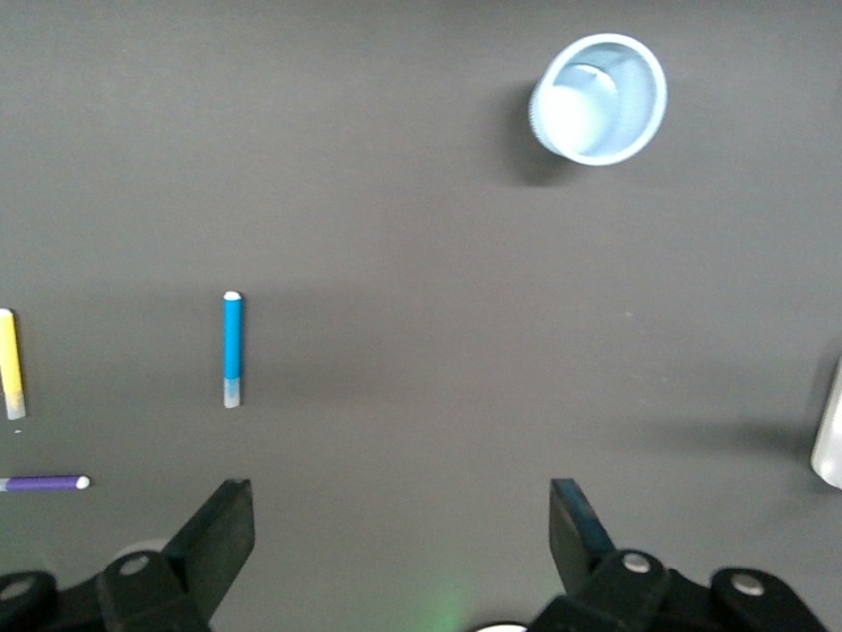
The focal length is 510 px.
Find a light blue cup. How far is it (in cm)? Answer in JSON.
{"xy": [597, 104], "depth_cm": 45.5}
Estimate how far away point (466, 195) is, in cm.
49.3
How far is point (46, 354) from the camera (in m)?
0.57
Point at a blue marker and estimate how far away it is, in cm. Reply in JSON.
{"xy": [232, 329], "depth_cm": 53.8}
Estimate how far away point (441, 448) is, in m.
0.58
